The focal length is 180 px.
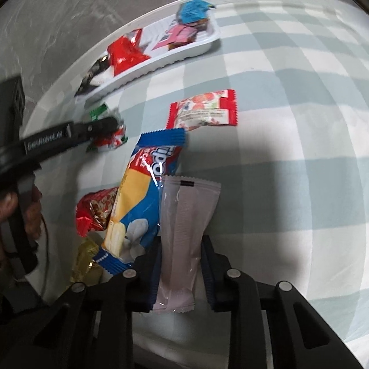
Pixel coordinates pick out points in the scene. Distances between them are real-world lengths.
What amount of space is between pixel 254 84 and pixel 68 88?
1.787ft

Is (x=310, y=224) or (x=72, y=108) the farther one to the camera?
(x=72, y=108)

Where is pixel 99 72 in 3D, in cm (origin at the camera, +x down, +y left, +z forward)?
(-21.9, 16.0, 25.6)

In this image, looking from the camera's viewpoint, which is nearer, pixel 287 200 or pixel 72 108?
pixel 287 200

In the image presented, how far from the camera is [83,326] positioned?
0.135ft

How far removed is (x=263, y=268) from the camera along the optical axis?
106 mm

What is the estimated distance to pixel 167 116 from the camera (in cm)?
17.9

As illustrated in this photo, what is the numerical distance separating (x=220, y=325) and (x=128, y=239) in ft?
0.337

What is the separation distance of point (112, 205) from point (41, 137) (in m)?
0.088

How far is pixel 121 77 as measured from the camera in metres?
0.212

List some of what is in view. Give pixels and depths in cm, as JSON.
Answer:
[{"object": "red crinkled packet", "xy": [94, 210], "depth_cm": 12.3}, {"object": "pale pink-grey wrapper", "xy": [188, 224], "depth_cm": 11.3}, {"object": "blue-and-yellow wafer packet", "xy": [140, 195], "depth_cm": 12.9}, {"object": "red-and-white fruit candy packet", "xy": [204, 111], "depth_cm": 14.4}]

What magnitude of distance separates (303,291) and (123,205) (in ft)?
0.502

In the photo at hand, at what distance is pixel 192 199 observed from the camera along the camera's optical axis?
119 millimetres

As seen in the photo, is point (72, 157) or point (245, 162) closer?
point (245, 162)

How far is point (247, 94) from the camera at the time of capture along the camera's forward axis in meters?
0.147

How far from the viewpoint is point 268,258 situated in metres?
0.106

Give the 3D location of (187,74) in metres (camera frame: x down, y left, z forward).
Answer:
(-0.141, -0.004, 0.189)

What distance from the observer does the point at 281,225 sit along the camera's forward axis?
0.357 ft
